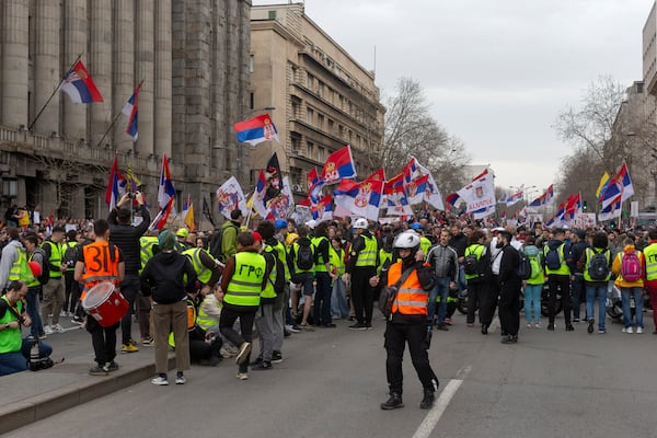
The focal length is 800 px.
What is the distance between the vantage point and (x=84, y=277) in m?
9.26

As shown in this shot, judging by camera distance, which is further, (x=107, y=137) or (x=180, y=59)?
(x=180, y=59)

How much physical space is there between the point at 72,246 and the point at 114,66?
30068 mm

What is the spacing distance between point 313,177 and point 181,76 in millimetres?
26901

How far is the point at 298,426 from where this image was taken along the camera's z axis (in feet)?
23.4

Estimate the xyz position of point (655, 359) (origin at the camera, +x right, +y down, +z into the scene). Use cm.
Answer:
(453, 195, 1113)

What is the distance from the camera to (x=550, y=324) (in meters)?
14.6

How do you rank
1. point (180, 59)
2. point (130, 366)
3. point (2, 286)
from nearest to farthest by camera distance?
1. point (130, 366)
2. point (2, 286)
3. point (180, 59)

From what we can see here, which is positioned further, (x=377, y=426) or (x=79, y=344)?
(x=79, y=344)

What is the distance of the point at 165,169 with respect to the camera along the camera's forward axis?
55.8ft

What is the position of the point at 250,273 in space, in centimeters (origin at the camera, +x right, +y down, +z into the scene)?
(-93, 64, 953)

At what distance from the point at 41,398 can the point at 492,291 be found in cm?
838

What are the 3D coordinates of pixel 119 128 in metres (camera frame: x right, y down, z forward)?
(-11.22, -4.86, 43.22)

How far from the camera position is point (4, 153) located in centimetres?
3158

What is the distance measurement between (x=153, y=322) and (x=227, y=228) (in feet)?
10.0

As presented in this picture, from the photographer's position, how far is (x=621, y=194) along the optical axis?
1037 inches

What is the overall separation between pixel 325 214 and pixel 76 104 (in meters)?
18.7

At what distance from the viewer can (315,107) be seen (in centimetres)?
7869

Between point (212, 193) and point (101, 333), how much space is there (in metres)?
44.4

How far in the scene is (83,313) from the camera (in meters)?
14.2

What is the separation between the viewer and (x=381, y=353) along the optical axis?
11609 millimetres

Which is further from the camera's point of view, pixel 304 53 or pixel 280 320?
pixel 304 53

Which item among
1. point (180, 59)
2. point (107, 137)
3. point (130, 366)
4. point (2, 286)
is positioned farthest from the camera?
point (180, 59)
